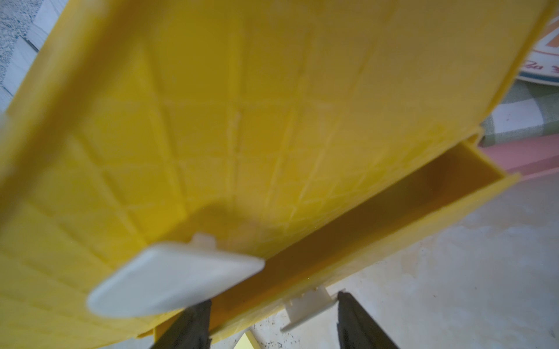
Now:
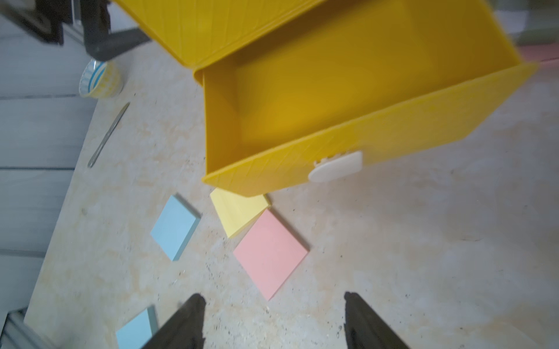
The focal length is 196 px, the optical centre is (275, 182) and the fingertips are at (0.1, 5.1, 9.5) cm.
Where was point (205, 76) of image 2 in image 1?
[156, 329]
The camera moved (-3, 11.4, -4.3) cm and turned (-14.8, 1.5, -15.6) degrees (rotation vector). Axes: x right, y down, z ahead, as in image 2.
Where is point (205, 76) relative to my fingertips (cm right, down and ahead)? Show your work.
In image 1: (156, 329)
Lens distortion: small, but non-square pixels can throw off triangulation
Depth ≈ 17.5 cm
Right of the camera ≈ -6.3 cm
Down from the camera ≈ -8.9 cm
Offset = (right, down, depth) - fingertips = (-6.3, -8.9, 17.5) - (0.1, 5.1, 9.5) = (-6.4, -14.0, 8.0) cm
If I closed now, would that point be between the fingertips? no
